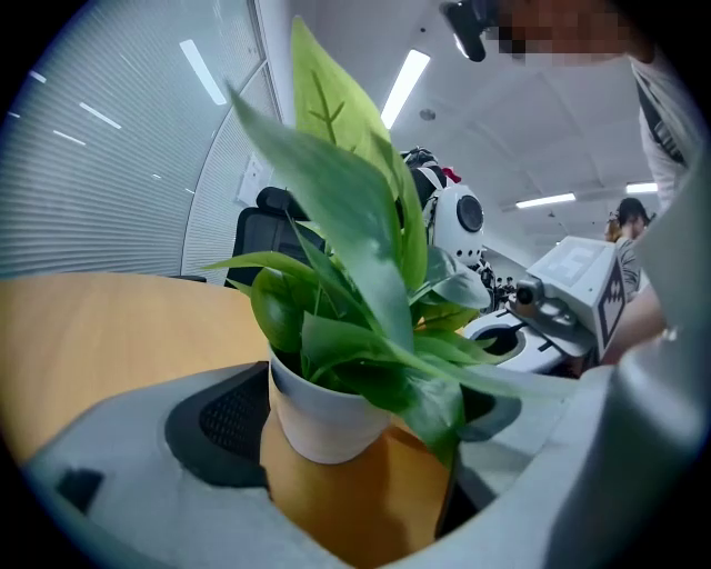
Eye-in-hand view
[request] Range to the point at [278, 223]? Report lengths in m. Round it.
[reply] 0.82
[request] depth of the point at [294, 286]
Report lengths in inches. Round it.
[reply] 4
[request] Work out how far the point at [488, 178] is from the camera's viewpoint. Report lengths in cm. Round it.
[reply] 285
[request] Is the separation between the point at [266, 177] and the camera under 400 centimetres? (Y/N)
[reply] Y
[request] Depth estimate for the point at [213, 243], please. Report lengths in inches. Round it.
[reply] 43
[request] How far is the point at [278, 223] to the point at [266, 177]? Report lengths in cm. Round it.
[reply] 143
